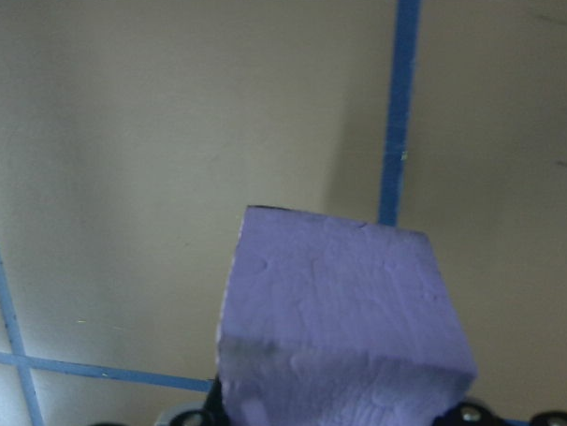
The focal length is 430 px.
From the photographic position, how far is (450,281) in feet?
0.76

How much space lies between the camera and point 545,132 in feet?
0.64

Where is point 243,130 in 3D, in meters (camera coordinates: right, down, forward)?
(-0.020, -0.042, 0.218)

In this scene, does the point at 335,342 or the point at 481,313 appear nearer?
the point at 335,342

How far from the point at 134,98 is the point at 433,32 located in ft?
0.48

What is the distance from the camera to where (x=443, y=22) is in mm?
186

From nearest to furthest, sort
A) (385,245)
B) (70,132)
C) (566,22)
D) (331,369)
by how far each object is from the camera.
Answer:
(331,369) → (385,245) → (566,22) → (70,132)

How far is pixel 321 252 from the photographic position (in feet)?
0.44

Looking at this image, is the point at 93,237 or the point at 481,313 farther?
the point at 93,237

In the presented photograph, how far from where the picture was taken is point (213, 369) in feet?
0.92

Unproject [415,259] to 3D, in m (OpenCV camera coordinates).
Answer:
(0.042, 0.015, 0.136)

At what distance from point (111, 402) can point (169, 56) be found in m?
0.24

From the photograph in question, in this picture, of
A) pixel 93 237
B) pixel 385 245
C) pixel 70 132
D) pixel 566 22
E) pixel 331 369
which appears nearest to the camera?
pixel 331 369

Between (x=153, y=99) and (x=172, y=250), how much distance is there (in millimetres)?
86

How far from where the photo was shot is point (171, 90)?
0.22 m

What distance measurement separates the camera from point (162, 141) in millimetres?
228

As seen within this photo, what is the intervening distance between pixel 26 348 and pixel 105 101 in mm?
192

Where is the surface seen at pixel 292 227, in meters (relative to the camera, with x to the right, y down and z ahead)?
(0.003, 0.005, 0.143)

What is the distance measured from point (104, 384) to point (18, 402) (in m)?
0.08

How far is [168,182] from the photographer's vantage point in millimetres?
236

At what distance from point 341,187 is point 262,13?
91 millimetres

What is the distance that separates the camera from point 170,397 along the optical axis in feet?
0.97

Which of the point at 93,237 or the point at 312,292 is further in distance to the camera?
the point at 93,237
